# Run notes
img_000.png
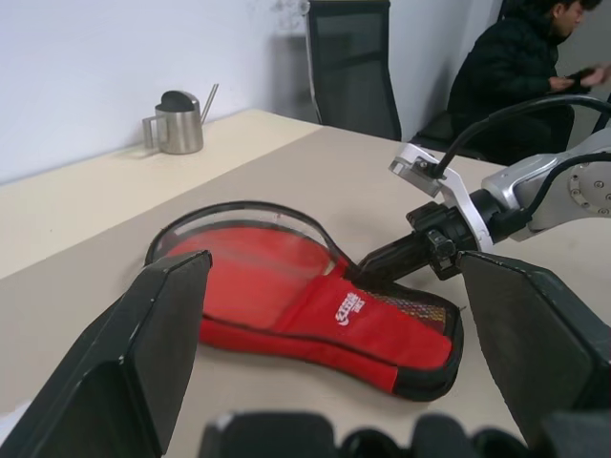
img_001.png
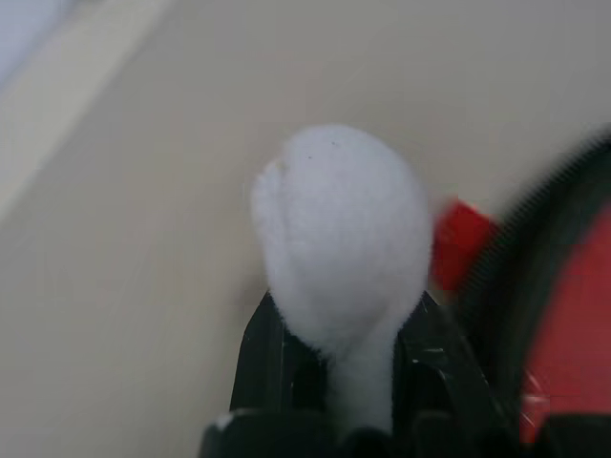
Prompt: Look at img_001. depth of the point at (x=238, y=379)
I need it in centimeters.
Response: 5.8cm

